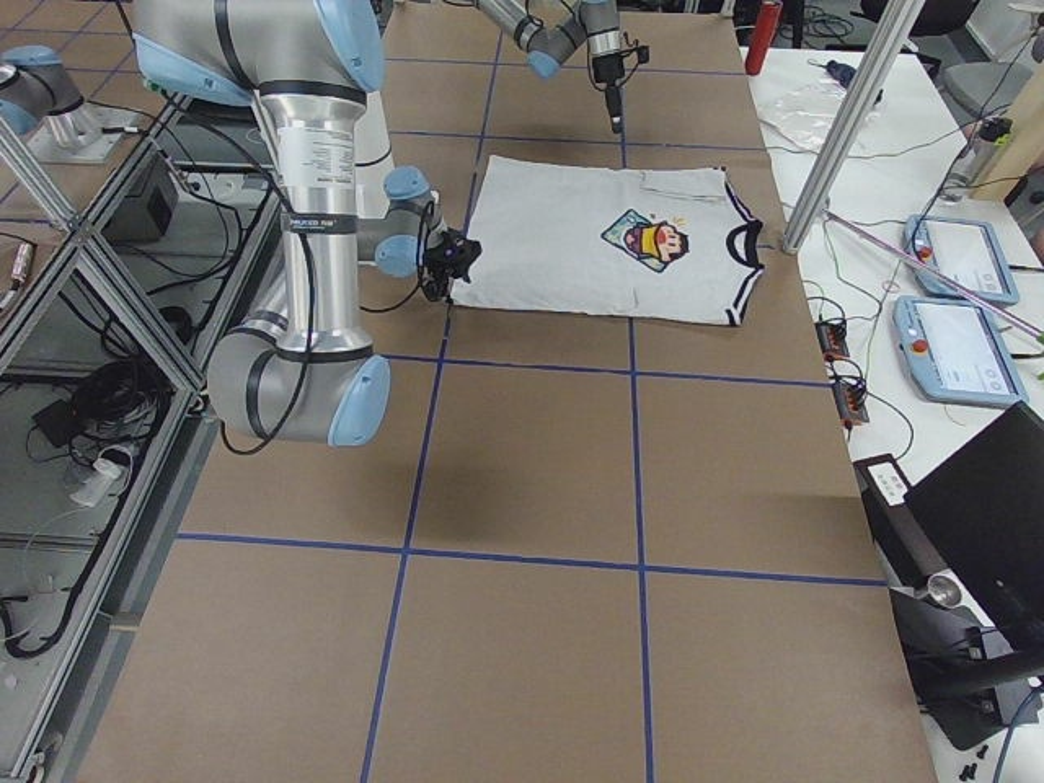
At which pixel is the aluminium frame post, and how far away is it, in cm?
(893, 28), 101.6 cm
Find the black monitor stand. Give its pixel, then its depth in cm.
(973, 677), 87.6 cm
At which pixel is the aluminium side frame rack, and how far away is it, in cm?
(119, 307), 172.9 cm
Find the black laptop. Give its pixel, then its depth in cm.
(979, 513), 87.7 cm
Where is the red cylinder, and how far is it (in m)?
(767, 25), 1.977 m
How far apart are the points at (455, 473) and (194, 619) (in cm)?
47.4
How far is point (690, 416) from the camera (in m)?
1.182
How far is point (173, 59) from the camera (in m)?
0.633
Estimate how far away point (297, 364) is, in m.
0.709
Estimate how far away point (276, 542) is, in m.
1.030
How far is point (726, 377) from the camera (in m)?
1.230
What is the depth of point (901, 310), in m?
1.442
